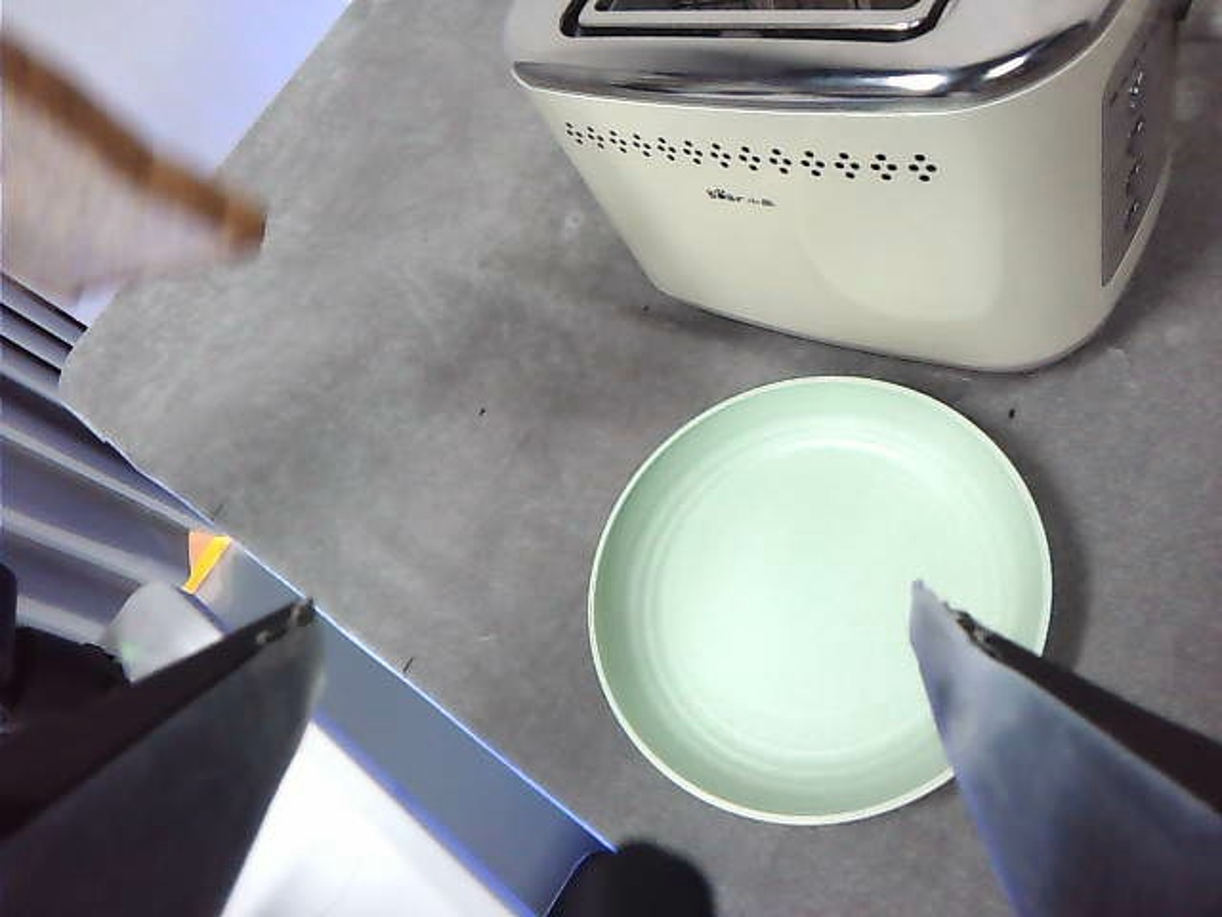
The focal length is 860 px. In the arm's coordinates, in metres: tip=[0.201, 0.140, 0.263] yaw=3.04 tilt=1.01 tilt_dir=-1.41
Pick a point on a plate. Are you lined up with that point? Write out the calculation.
Plate: at (821, 595)
Spot straight below the gripper: (875, 868)
Error right in the image ≈ -0.004 m
Error up in the image ≈ 0.110 m
Image right, in the arm's axes = (cos(yaw), sin(yaw)) = (cos(3.04), sin(3.04)) = (-0.995, 0.101)
Image up, in the arm's axes = (-sin(yaw), cos(yaw)) = (-0.101, -0.995)
Move = error right · image right + error up · image up = -0.004 · (-0.995, 0.101) + 0.110 · (-0.101, -0.995) = (-0.007, -0.110) m
Goal = tip + move = (0.201, 0.140) + (-0.007, -0.110) = (0.194, 0.030) m
Distance to move = √((-0.007)² + (-0.110)²) = 0.110 m
Lined up (within 0.02 m)? 0.110 ≥ 0.02, so no
